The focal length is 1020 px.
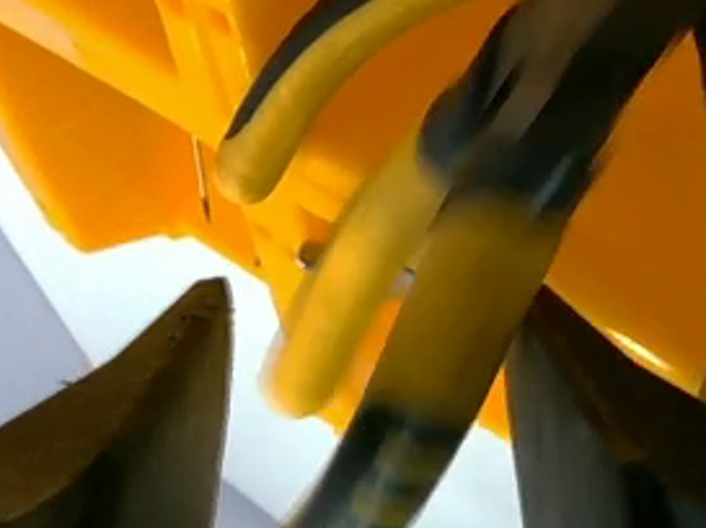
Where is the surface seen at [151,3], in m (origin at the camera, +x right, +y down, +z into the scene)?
(-0.041, -0.053, 0.205)

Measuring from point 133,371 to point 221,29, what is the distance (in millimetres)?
77

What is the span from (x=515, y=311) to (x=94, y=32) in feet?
0.42

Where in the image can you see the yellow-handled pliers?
[430, 270]

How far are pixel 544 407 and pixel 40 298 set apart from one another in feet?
3.09

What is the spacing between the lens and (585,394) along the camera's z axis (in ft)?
0.33

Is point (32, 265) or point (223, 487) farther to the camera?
point (223, 487)

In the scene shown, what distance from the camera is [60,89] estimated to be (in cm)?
30.6

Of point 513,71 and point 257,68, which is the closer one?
point 513,71

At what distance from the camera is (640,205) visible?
165mm

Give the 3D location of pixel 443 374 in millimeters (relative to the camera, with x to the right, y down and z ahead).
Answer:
(10, 12, 113)

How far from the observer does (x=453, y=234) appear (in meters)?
0.11

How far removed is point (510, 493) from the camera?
514 mm

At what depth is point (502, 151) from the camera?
0.11m

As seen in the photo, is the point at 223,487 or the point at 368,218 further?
the point at 223,487

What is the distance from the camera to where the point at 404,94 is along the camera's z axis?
180 mm

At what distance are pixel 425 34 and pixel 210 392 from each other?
0.08 metres

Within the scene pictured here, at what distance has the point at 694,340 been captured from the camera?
153 millimetres
